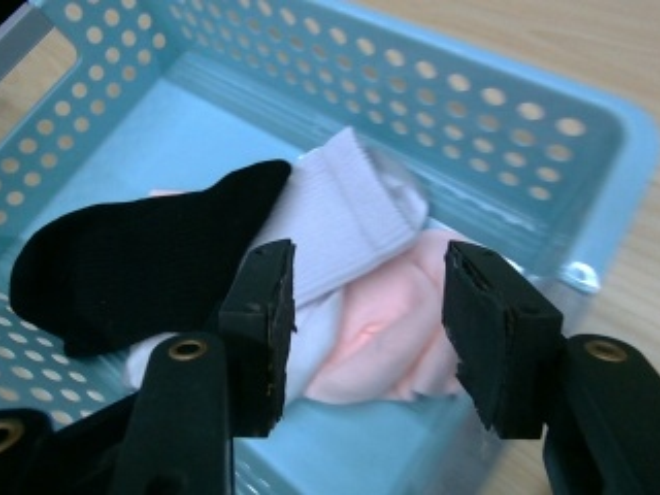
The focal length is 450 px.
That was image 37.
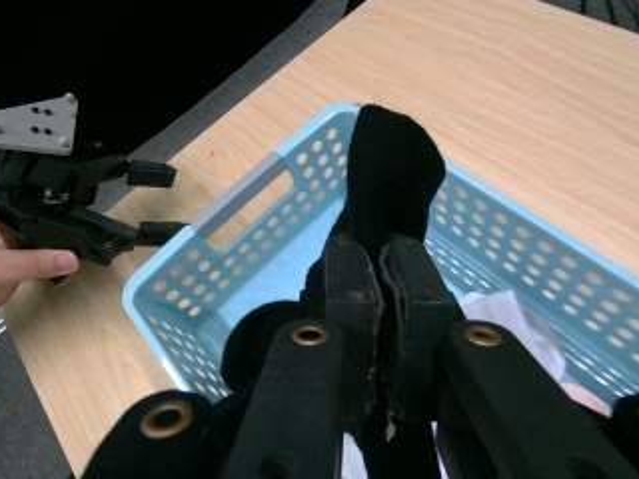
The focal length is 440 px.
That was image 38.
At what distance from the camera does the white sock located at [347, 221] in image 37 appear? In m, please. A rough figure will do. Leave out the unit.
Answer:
0.21
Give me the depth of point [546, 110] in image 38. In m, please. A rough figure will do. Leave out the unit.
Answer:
0.37
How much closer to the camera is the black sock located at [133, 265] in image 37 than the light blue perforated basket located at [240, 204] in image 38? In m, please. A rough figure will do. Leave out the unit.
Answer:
0.08
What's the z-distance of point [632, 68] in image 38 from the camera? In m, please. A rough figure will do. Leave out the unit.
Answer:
0.37
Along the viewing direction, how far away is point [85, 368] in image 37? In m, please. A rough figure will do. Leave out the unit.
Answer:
0.23
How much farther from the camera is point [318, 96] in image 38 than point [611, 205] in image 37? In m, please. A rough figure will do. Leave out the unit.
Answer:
0.31
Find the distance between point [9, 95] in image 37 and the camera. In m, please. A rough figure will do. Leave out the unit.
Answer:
0.35
